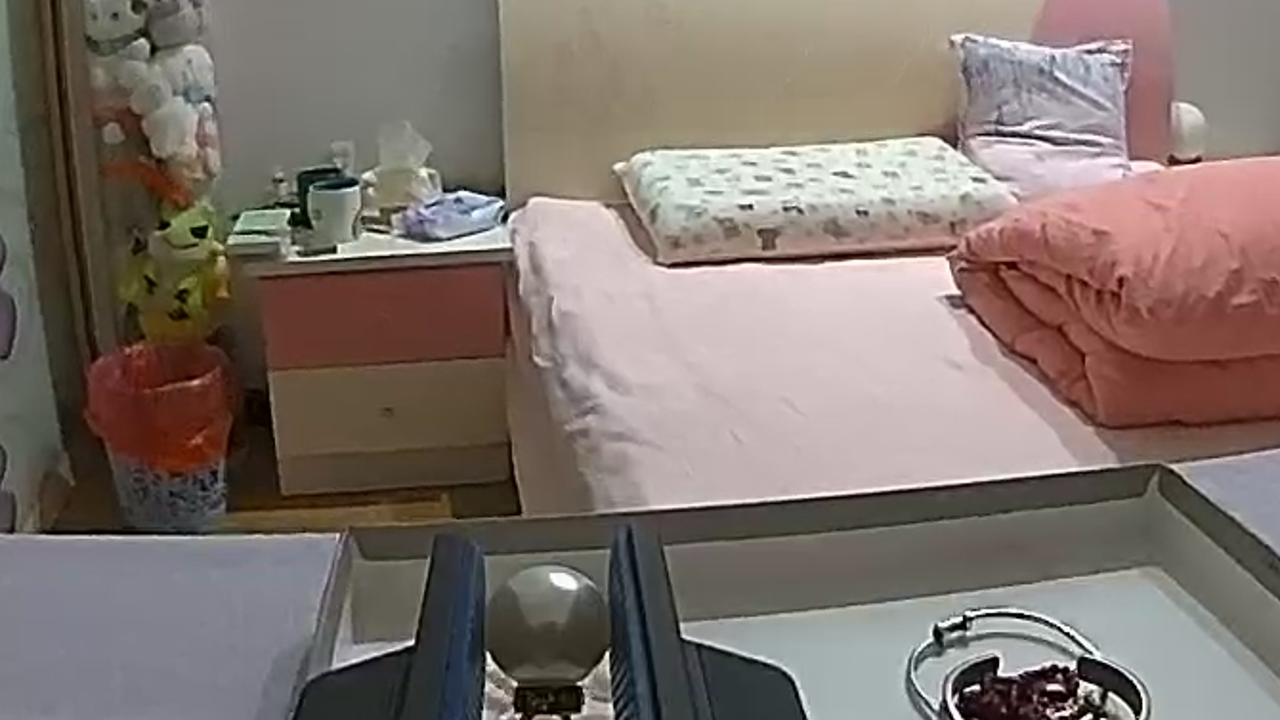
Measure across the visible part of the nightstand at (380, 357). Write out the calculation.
True size ≈ 45.5 cm
Edges: (371, 237), (390, 487)
Size in the image = √((390 - 371)² + (487 - 237)²) = 251 px
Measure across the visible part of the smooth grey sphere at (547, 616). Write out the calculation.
True size ≈ 1.2 cm
Edges: (547, 566), (547, 684)
Size in the image = 684 - 566 = 118 px
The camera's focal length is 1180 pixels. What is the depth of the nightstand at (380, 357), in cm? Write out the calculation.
Distance = focal length · true size / size in the image = 1180 · 45.5 / 251 = 213.9 cm
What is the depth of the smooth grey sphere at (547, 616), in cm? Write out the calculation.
Distance = focal length · true size / size in the image = 1180 · 1.2 / 118 = 12.0 cm
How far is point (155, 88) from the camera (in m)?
2.01
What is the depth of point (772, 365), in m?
1.47
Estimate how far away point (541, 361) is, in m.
1.67
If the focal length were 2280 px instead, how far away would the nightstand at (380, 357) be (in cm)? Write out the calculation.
Distance = focal length · true size / size in the image = 2280 · 45.5 / 251 = 413.3 cm
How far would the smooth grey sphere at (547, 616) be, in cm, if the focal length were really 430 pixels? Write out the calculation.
Distance = focal length · true size / size in the image = 430 · 1.2 / 118 = 4.4 cm
